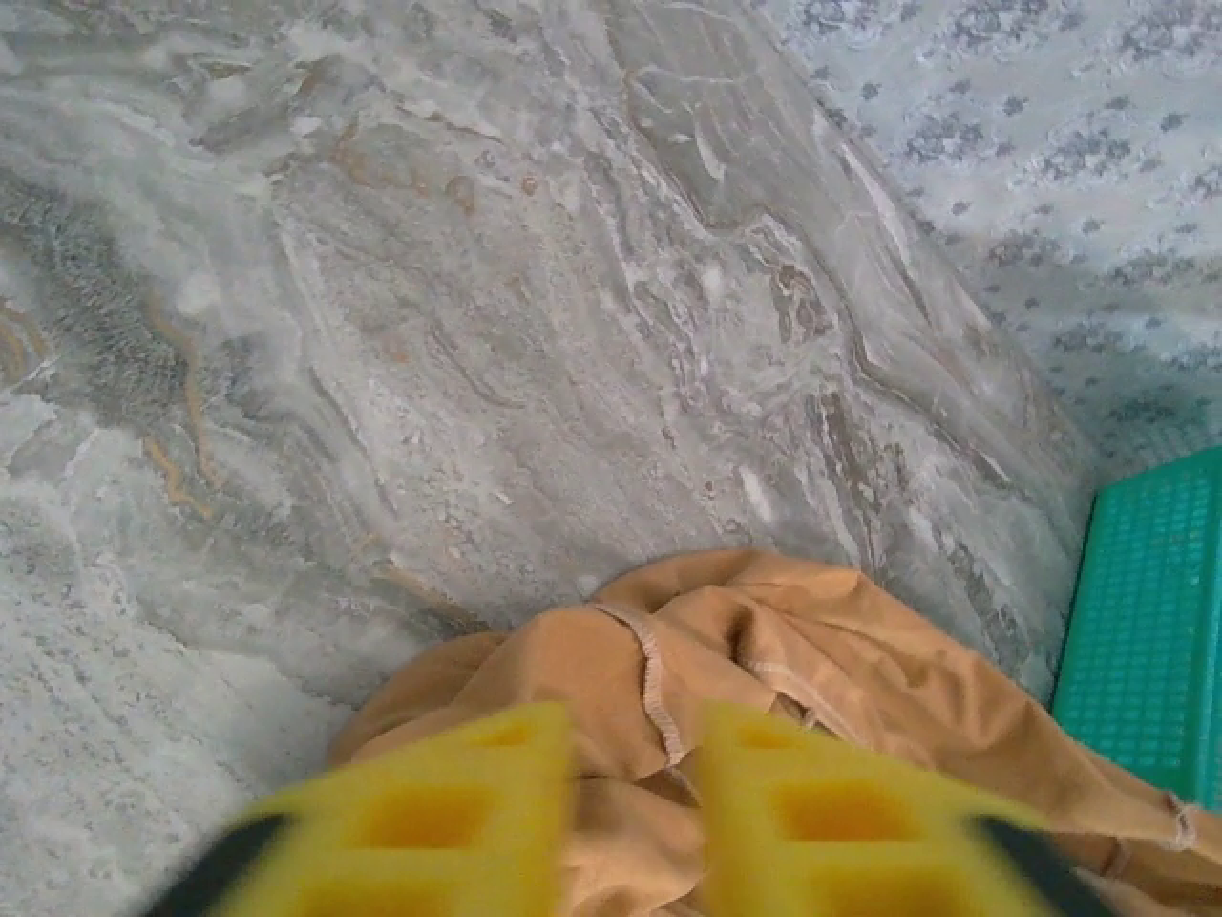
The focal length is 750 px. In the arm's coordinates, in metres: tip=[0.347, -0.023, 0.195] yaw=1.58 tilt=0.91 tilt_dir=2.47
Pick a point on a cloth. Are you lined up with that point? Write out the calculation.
Cloth: at (804, 640)
Going straight down, the gripper lands at: (267, 668)
Offset right in the picture ~ 0.225 m
Offset up in the picture ~ 0.006 m
Picture right, in the arm's axes = (cos(yaw), sin(yaw)) = (cos(1.58), sin(1.58)) = (-0.009, 1.000)
Picture up, in the arm's axes = (-sin(yaw), cos(yaw)) = (-1.000, -0.009)
Move = offset right * picture right + offset up * picture up = 0.225 * (-0.009, 1.000) + 0.006 * (-1.000, -0.009) = (-0.008, 0.225) m
New position = tip + move = (0.347, -0.023) + (-0.008, 0.225) = (0.339, 0.202) m
Length of the move = sqrt((-0.008)**2 + 0.225**2) = 0.225 m
Lined up (within 0.02 m)? 0.225 >= 0.02, so no
